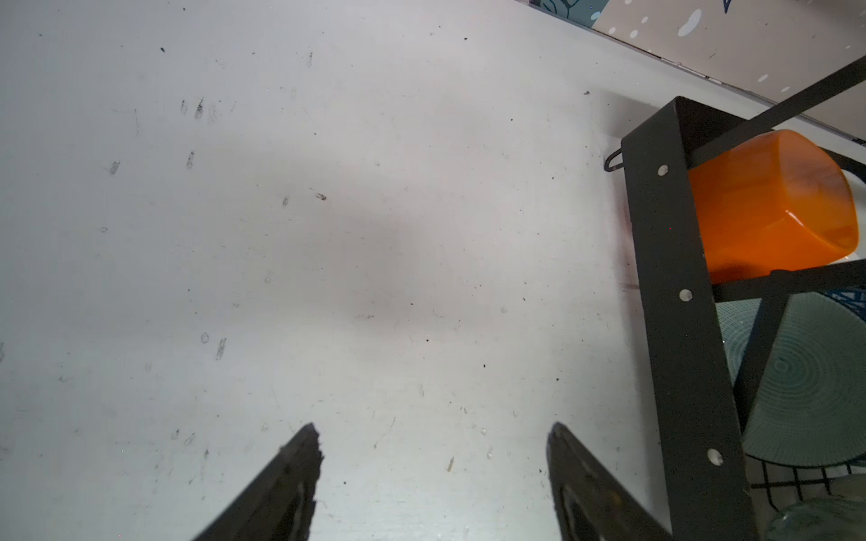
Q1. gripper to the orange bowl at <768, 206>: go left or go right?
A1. Right.

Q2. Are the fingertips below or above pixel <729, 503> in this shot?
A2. Above.

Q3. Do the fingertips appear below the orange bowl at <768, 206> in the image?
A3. Yes.

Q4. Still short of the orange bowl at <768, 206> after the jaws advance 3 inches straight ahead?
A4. Yes.

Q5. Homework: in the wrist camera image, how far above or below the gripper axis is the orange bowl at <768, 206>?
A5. Up by 1.2 inches.

